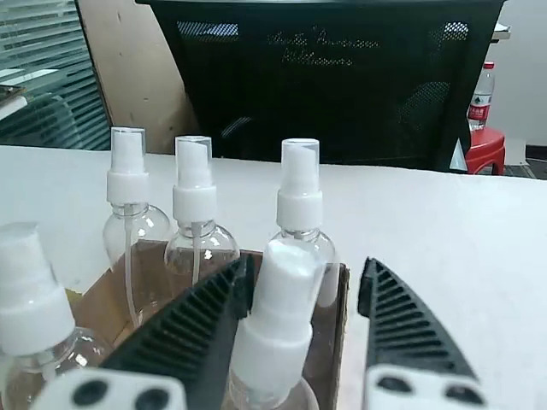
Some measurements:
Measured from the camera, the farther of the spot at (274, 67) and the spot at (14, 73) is the spot at (14, 73).
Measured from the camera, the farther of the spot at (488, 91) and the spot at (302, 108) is the spot at (488, 91).
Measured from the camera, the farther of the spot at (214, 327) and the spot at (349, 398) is the spot at (349, 398).
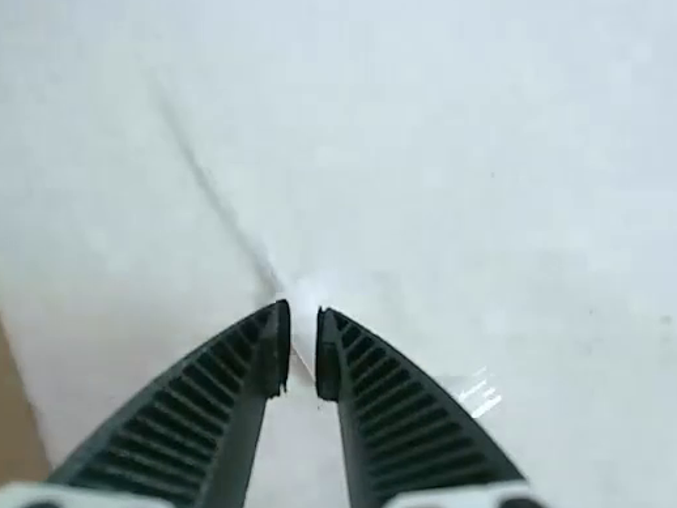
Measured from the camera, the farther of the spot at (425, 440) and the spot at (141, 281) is the spot at (141, 281).
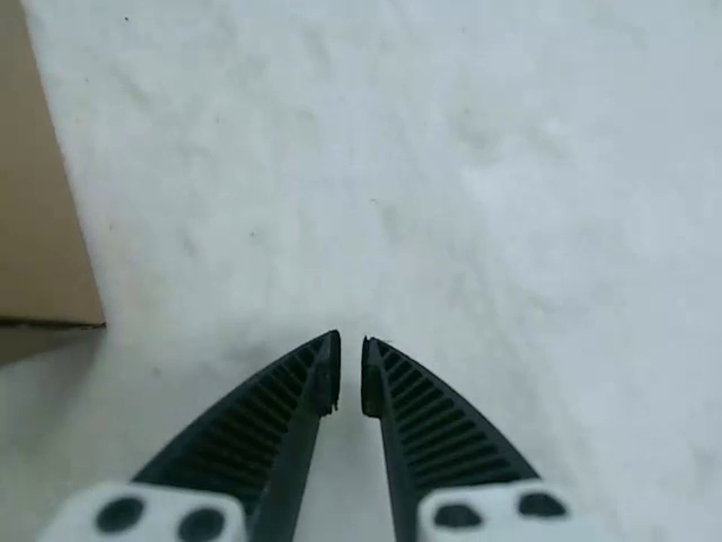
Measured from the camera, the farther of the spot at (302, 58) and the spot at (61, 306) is the spot at (302, 58).
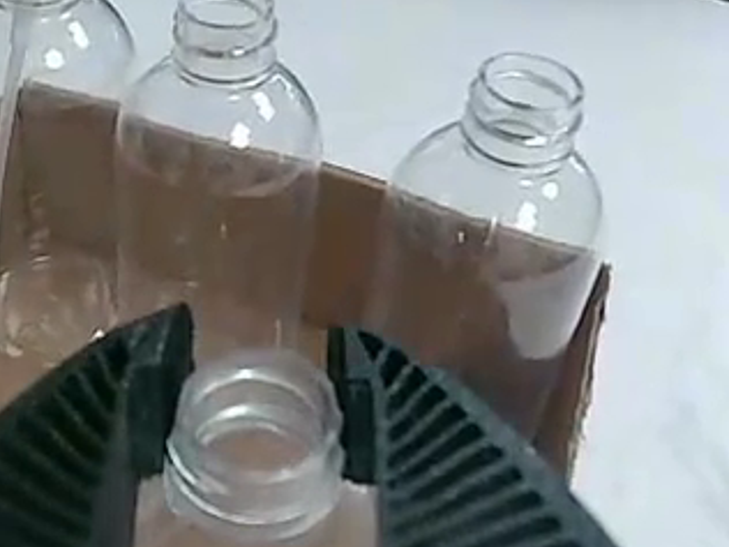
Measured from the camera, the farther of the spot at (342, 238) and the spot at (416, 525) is the spot at (342, 238).
